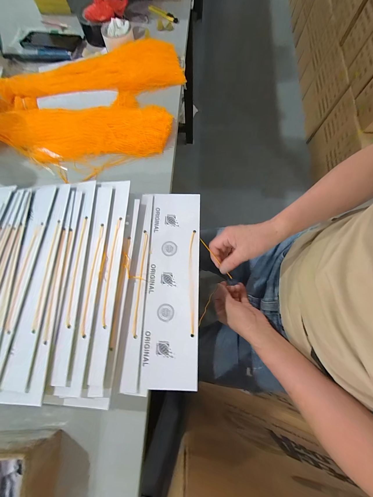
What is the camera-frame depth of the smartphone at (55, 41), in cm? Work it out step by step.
Opposite edges: (23, 38), (80, 44)
Real size parallel to the image plane ≈ 17.6 cm
Size in the image = sqrt((80 - 23)^2 + (44 - 38)^2) = 57 px
Focal length ≈ 200 px
Distance from the camera = focal length * real size / size in the image = 200 * 17.6 / 57 = 61.8 cm
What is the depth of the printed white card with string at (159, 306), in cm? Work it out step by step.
Opposite edges: (161, 193), (158, 389)
Real size parallel to the image plane ≈ 33.8 cm
Size in the image = sqrt((161 - 158)^2 + (389 - 193)^2) = 196 px
Distance from the camera = focal length * real size / size in the image = 200 * 33.8 / 196 = 34.5 cm
